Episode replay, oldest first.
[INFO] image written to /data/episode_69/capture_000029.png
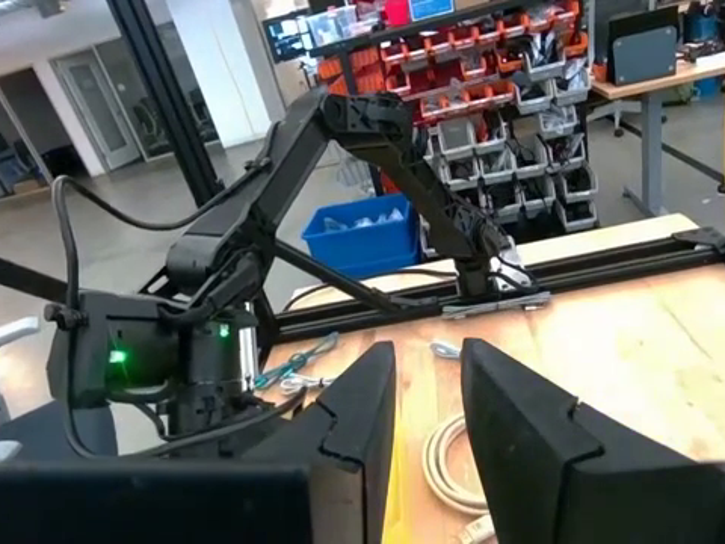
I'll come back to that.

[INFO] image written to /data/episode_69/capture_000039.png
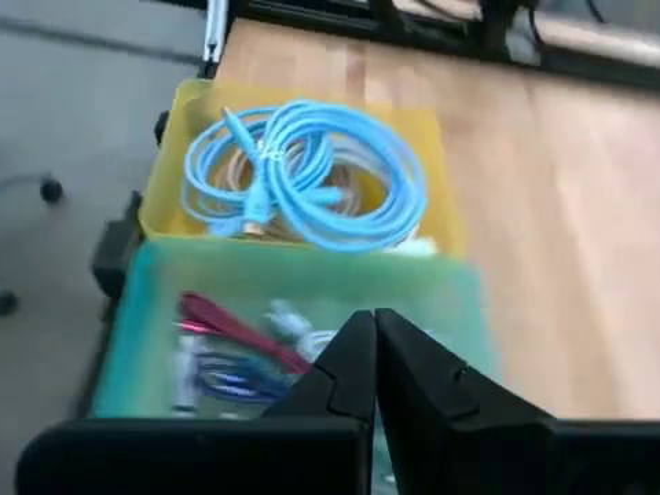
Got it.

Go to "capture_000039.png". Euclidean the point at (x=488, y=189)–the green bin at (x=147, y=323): 38 cm
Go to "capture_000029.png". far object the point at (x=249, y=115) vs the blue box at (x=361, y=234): the point at (x=249, y=115)
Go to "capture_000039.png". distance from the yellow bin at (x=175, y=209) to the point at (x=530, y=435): 39 cm
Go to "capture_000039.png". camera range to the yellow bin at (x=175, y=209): 40 cm
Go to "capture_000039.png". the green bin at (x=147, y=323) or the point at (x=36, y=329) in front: the green bin at (x=147, y=323)
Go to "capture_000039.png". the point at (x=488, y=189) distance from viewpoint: 50 cm
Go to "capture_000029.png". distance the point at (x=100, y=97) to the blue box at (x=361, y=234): 499 cm
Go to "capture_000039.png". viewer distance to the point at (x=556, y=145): 57 cm
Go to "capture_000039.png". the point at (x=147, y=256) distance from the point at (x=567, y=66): 66 cm
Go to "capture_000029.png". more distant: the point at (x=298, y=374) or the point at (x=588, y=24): the point at (x=588, y=24)
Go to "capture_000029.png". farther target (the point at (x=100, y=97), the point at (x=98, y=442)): the point at (x=100, y=97)
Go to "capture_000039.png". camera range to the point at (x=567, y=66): 67 cm
